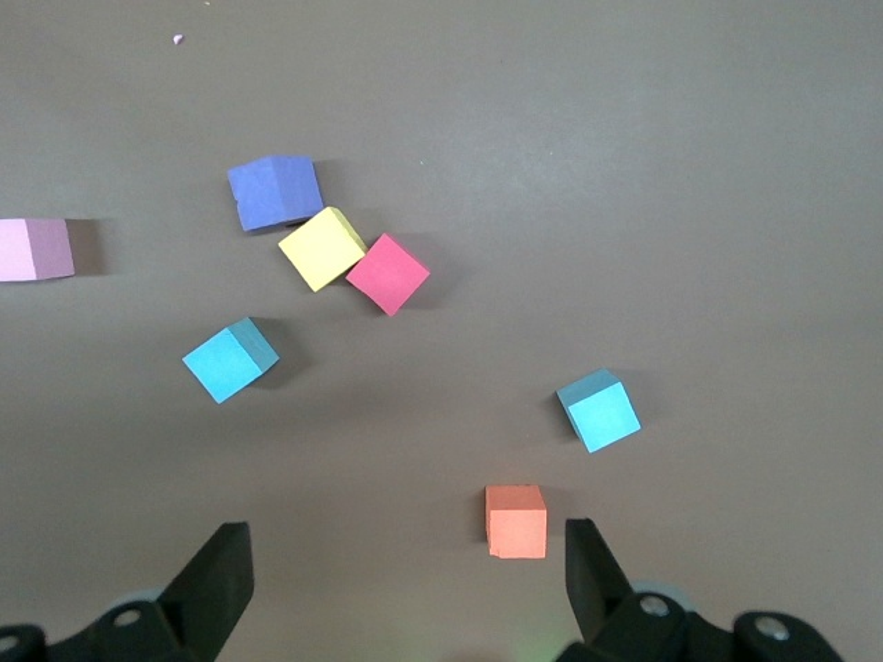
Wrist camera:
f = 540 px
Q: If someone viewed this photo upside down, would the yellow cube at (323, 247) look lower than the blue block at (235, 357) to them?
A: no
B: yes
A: B
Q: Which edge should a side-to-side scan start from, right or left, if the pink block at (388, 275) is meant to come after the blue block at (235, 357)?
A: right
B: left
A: B
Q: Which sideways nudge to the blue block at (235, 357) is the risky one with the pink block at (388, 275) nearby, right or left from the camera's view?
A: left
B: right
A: B
